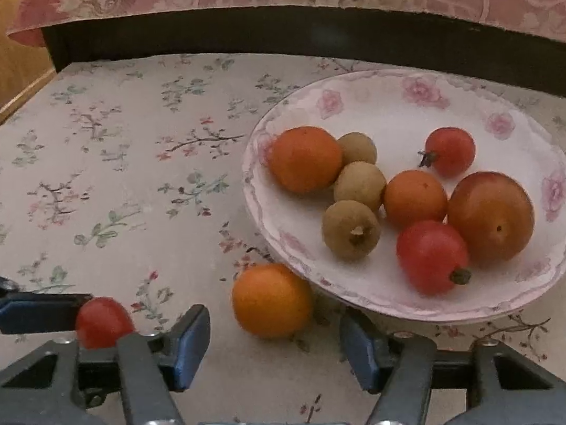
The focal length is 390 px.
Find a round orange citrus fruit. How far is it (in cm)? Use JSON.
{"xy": [271, 299], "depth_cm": 15.2}
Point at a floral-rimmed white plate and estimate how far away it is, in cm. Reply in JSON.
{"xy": [548, 279], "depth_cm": 13.1}
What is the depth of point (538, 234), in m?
0.17
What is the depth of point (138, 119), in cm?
29.3
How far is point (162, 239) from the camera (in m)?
0.21
